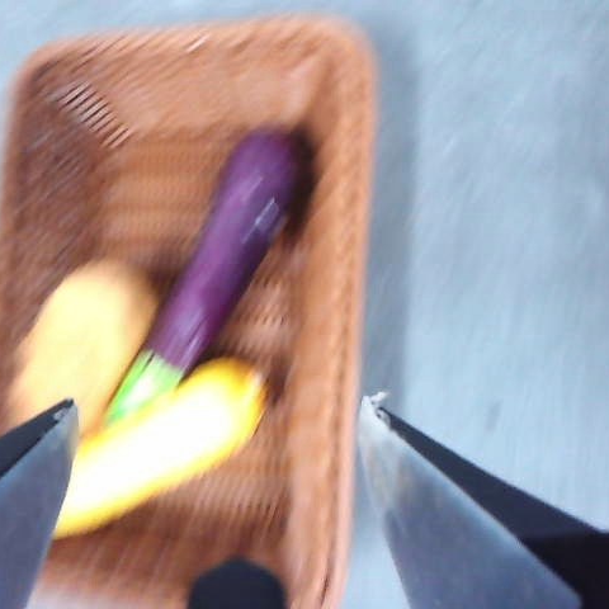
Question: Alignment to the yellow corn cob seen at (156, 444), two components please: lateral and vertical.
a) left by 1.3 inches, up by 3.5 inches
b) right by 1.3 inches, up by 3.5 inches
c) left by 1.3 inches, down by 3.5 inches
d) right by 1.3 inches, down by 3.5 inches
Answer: c)

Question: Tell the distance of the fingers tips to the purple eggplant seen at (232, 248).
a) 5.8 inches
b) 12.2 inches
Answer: a)

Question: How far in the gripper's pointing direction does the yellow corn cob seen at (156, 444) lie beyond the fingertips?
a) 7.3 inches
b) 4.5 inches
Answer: b)

